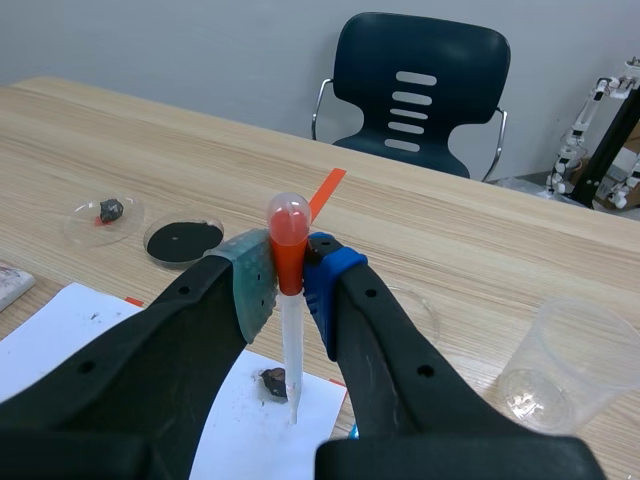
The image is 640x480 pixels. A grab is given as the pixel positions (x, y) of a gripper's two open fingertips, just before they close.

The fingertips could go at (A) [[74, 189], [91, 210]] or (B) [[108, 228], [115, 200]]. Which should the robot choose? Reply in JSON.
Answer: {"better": "B", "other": "misses"}

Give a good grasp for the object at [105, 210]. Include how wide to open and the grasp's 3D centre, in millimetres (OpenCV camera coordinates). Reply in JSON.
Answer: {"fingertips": [[92, 220], [132, 208]], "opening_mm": 47, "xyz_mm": [-261, -29, 476]}

